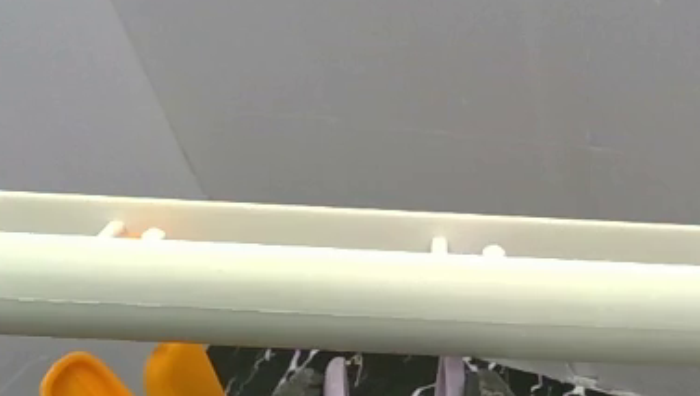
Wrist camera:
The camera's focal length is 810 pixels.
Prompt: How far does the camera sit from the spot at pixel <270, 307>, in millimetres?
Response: Estimated at 124 mm.

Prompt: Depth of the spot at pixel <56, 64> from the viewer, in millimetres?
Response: I'd estimate 693 mm.

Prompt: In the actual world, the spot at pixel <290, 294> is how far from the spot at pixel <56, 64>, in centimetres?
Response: It's about 62.4 cm.

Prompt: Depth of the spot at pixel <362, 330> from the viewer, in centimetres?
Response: Roughly 12.6 cm from the viewpoint.

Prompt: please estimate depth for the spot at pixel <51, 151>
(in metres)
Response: I'd estimate 0.698 m.

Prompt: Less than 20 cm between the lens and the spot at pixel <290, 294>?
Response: Yep.

